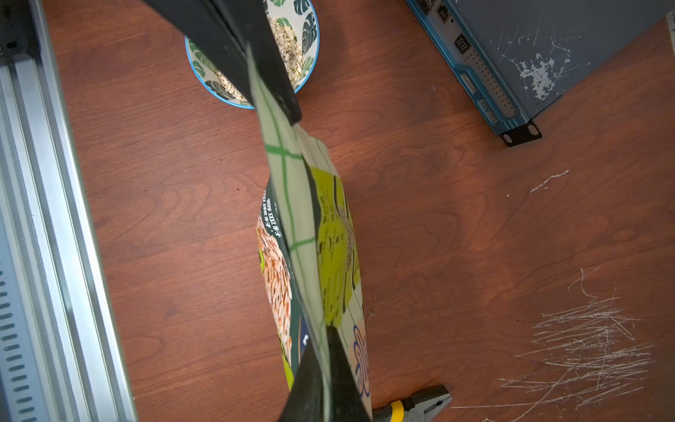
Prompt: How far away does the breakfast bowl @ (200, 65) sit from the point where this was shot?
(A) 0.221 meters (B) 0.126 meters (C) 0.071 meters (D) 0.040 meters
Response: A

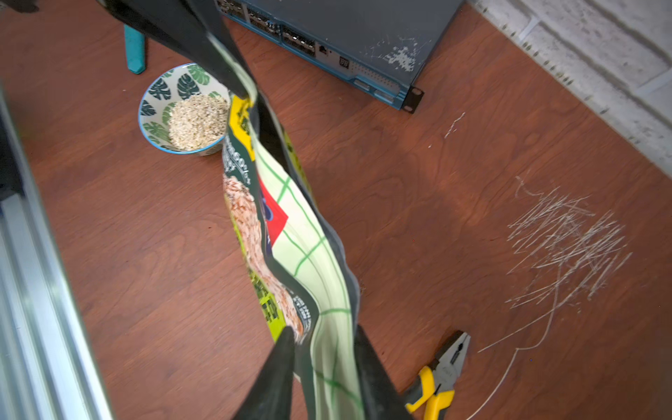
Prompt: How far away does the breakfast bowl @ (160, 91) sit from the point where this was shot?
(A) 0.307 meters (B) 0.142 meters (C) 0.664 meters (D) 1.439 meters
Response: A

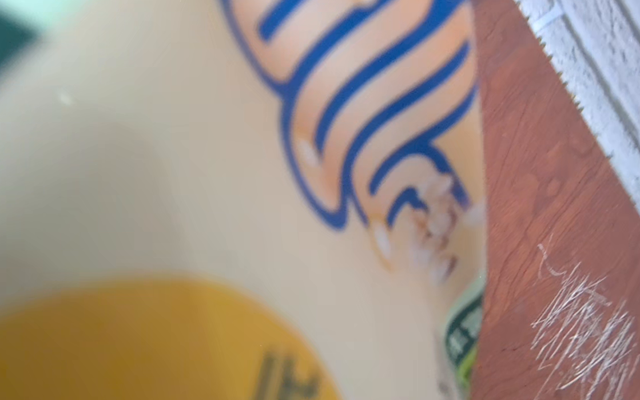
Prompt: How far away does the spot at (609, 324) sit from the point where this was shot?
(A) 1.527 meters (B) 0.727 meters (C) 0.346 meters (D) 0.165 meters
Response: C

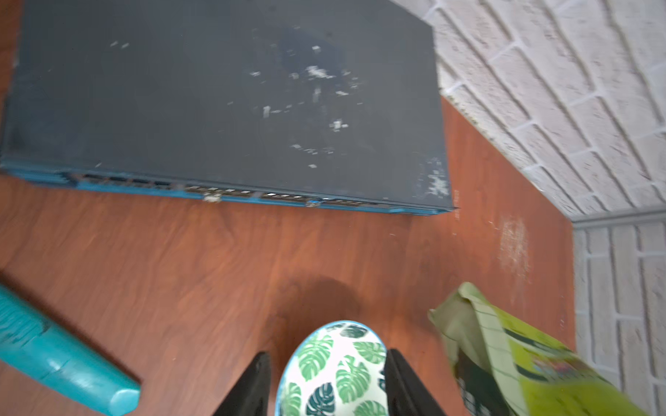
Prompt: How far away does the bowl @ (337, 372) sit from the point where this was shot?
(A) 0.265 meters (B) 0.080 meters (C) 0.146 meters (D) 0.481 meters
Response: A

